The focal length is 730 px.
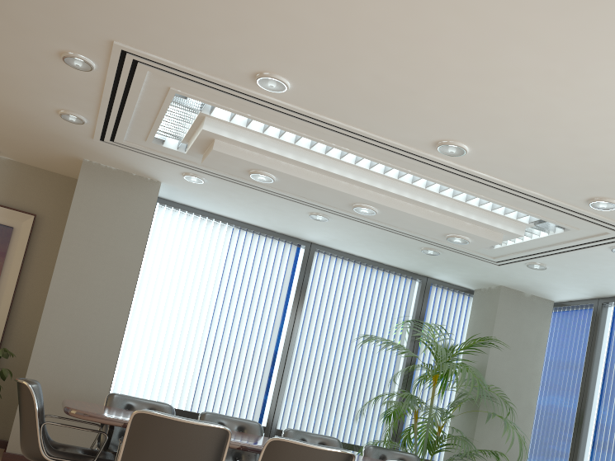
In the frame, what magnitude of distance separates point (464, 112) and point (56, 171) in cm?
518

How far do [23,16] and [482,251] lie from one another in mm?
4842

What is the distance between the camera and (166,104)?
5.52 metres

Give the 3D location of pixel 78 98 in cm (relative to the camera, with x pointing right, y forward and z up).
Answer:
(-177, 583, 101)

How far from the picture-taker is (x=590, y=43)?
3.59 m

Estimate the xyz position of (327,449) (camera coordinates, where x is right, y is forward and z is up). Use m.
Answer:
(0.13, 4.61, -1.42)

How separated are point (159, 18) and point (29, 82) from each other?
192 cm

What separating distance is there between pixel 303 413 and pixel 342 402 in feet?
1.66

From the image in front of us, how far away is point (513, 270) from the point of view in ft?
26.3

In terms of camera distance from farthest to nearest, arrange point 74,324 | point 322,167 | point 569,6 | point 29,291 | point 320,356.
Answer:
point 320,356
point 29,291
point 74,324
point 322,167
point 569,6

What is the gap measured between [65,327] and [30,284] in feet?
3.66

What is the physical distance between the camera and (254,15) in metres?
4.04

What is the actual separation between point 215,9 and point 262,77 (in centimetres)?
69

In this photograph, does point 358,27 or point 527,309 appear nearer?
point 358,27

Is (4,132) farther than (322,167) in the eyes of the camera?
Yes

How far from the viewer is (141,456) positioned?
174 inches

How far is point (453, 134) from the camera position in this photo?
4.94 meters

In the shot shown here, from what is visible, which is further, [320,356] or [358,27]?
[320,356]

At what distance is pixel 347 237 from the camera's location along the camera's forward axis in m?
8.20

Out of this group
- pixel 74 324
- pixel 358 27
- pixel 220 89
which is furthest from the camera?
pixel 74 324

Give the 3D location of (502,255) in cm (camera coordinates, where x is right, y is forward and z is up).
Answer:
(202, 754, -26)

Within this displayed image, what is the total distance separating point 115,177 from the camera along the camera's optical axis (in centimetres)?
751

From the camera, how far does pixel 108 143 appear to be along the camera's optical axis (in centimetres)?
674
